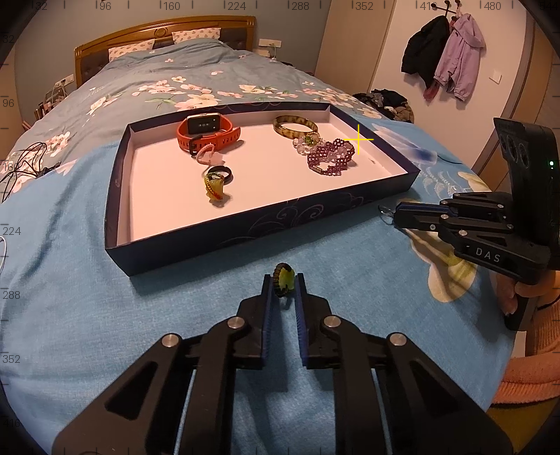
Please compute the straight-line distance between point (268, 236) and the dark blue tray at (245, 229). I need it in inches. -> 0.9 in.
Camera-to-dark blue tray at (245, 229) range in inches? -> 5.3 in.
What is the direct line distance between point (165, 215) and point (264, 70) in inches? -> 45.0 in.
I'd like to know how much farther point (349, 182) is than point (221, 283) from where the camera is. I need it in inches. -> 3.5 in.
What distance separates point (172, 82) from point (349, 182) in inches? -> 29.3 in.
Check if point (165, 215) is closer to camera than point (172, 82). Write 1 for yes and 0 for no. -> 1
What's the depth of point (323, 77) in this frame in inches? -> 81.6 in.
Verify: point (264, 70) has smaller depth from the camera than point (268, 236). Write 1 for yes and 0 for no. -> 0
